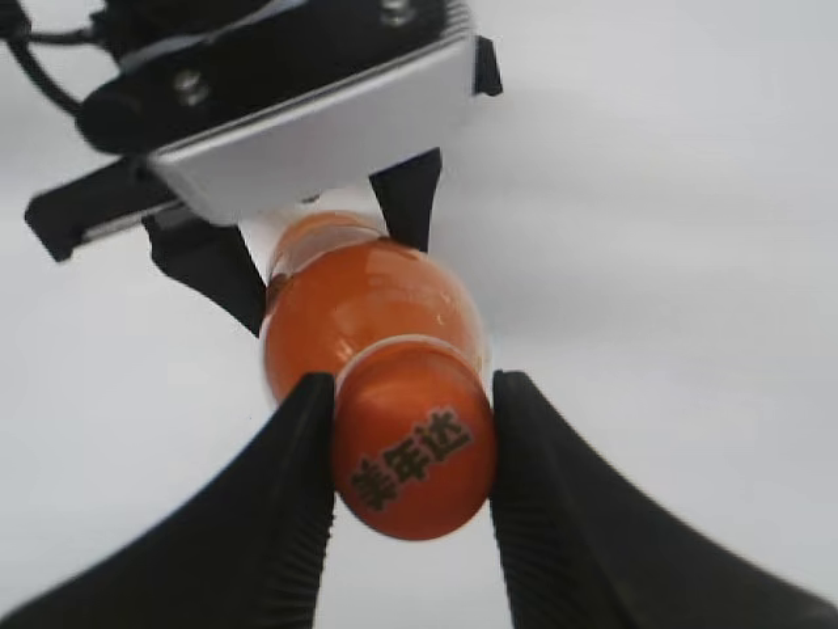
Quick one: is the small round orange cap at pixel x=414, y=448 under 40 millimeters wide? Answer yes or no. Yes
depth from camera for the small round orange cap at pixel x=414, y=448 Roughly 102 millimeters
